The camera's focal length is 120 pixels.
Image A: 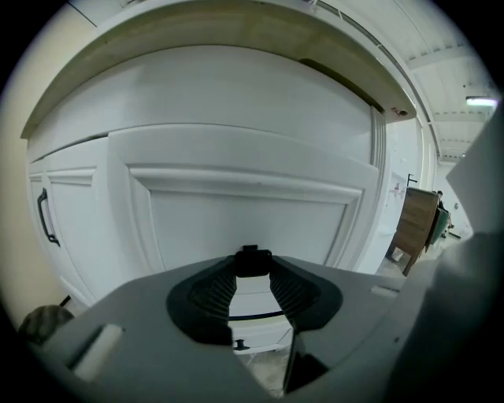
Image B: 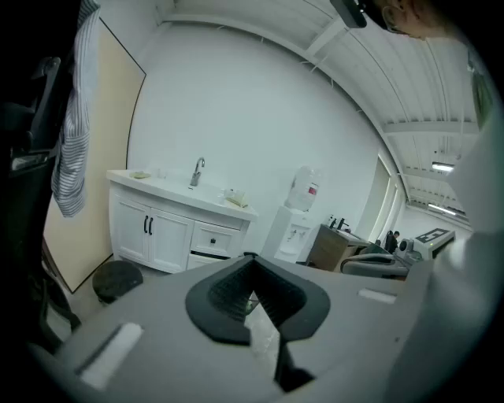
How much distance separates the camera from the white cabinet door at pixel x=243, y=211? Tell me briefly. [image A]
Roughly 103 mm from the viewpoint.
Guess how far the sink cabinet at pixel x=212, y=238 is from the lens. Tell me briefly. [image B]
726 mm from the camera.
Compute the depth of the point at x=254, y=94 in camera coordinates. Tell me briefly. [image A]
74 mm, roughly.
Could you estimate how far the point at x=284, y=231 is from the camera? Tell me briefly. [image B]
About 1100 mm.
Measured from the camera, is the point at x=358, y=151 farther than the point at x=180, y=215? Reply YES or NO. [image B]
YES
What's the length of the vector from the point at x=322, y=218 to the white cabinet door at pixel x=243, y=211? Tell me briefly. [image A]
roughly 81 mm
